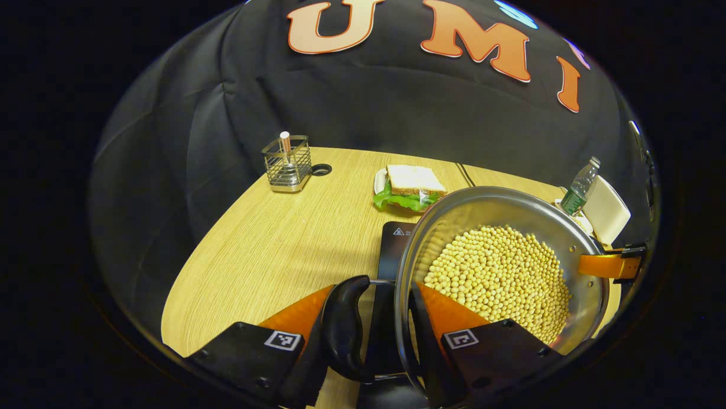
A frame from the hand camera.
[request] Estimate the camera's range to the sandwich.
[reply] Around 13 inches.
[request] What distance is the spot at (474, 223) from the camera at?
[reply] Around 8 inches.
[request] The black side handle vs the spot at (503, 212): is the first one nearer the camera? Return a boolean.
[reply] True
